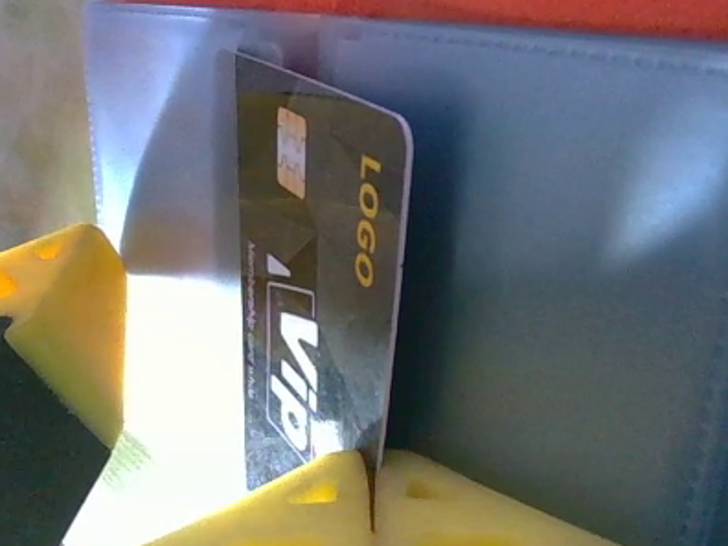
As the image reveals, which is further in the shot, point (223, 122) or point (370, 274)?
point (223, 122)

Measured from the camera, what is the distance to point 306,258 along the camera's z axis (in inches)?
4.10

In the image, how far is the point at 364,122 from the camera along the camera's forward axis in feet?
0.282

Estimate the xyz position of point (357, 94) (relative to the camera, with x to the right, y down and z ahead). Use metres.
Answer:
(-0.001, -0.024, 0.097)

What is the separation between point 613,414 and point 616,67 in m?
0.037

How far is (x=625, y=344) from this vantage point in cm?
7.7

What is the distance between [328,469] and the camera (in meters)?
0.087

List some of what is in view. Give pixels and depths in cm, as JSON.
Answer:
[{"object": "card", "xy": [317, 284], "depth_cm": 10.3}]

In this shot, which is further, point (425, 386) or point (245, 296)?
point (245, 296)

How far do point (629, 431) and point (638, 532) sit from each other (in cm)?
1.2

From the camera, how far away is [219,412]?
148 mm

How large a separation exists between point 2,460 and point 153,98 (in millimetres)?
69

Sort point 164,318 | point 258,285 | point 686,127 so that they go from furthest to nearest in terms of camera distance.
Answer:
1. point 164,318
2. point 258,285
3. point 686,127

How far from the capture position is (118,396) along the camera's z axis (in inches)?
5.26

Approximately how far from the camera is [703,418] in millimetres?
73

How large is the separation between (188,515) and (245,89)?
0.105 metres

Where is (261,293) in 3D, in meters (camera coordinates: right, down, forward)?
(-0.017, 0.003, 0.118)

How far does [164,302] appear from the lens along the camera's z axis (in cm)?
15.4
